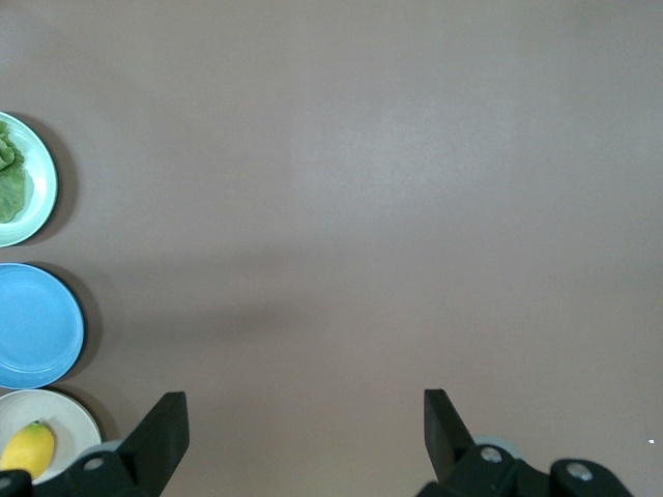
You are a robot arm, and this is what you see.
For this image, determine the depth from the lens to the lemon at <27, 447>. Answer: 59 cm.
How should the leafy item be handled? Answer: Gently, with a light grip.
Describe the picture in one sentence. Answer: Three plates sit along the left edge of a plain greyish-beige surface, two of them holding food-like items, with black gripper fingers at the bottom.
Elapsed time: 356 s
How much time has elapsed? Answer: The elapsed time is 356 seconds.
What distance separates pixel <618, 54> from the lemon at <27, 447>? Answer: 106 cm.
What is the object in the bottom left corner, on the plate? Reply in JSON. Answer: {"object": "yellow lemon-like fruit"}
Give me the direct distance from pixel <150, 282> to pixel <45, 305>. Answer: 16 cm.
